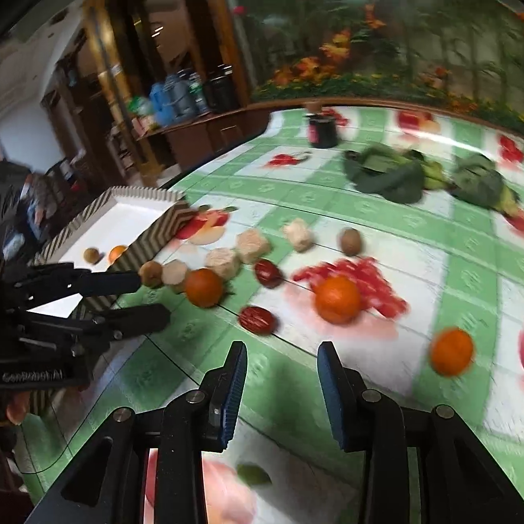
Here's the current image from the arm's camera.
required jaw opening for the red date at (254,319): 0.7 inches
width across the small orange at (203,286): 1.2 inches
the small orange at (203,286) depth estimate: 7.3 inches
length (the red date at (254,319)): 1.1 inches
